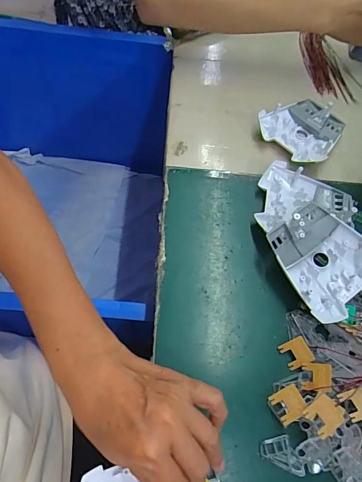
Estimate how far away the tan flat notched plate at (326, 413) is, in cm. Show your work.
Edges: (307, 406), (335, 431)
Physical size: about 3.1 cm
Apparent size = sqrt((335 - 307)^2 + (431 - 406)^2) = 38 px
Focal length: about 350 px
Depth = focal length * physical size / apparent size = 350 * 3.1 / 38 = 28.6 cm
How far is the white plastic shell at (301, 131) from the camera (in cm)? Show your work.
Edges: (259, 126), (345, 126)
Physical size: about 11.3 cm
Apparent size = 345 - 259 = 86 px
Depth = focal length * physical size / apparent size = 350 * 11.3 / 86 = 46.0 cm
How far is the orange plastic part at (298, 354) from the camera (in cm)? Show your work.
Edges: (289, 340), (304, 366)
Physical size: about 2.9 cm
Apparent size = sqrt((304 - 289)^2 + (366 - 340)^2) = 30 px
Depth = focal length * physical size / apparent size = 350 * 2.9 / 30 = 33.8 cm
